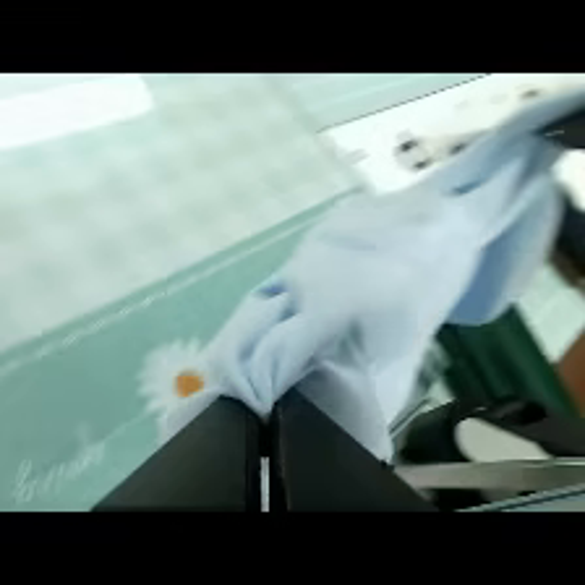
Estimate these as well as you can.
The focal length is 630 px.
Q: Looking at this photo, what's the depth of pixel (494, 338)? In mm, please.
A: About 861 mm
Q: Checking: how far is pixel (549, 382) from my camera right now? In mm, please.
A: About 878 mm
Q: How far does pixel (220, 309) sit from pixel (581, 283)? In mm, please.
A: About 765 mm
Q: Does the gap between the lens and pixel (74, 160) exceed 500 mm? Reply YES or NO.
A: YES
